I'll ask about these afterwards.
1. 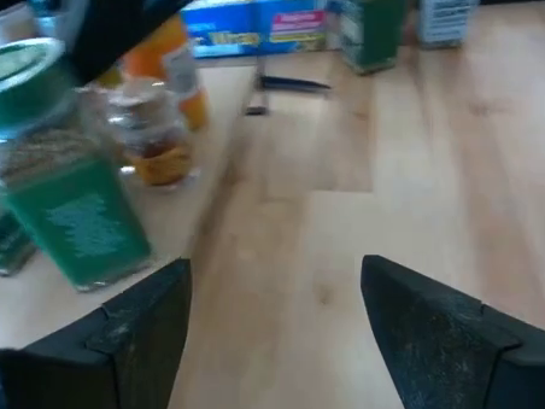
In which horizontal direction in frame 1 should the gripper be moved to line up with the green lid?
left
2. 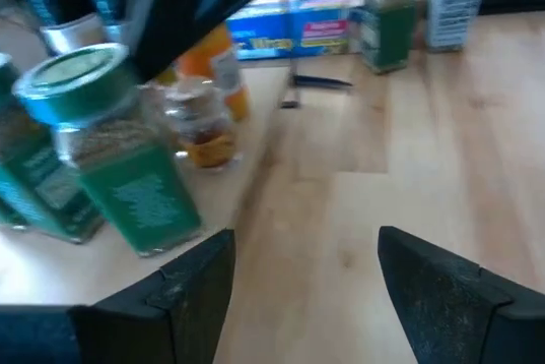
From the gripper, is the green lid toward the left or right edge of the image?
left
